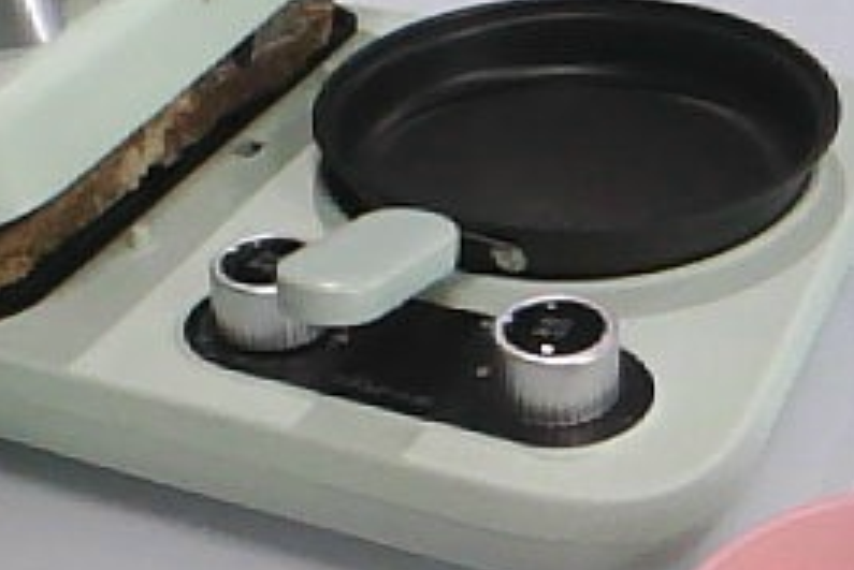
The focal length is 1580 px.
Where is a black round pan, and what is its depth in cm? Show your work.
Pixel: (597, 136)
Edge pixels: (317, 138), (829, 138)
Span in the image = 829 − 317 = 512 px
Real span ≈ 15.6 cm
Distance = focal length × real span ÷ span in the image = 1580 × 15.6 ÷ 512 = 48.1 cm
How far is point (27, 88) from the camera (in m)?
0.43
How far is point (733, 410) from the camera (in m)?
0.40
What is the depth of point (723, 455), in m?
0.39
